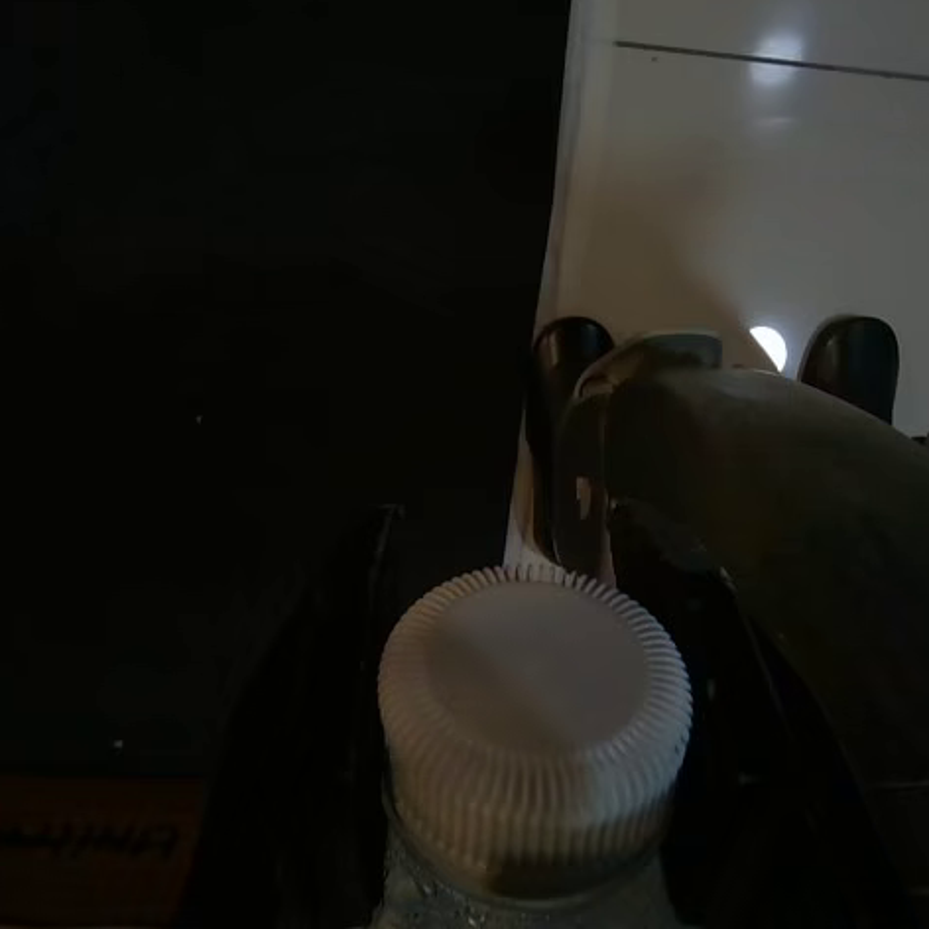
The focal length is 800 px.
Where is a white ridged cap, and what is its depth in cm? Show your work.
Pixel: (536, 693)
Endpoints: (386, 732), (687, 732)
Apparent size = 687 − 386 = 301 px
Actual size ≈ 2.6 cm
Distance = focal length × actual size / apparent size = 800 × 2.6 / 301 = 6.9 cm
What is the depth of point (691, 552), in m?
0.09
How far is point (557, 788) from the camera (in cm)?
6.4
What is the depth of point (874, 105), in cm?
57.4
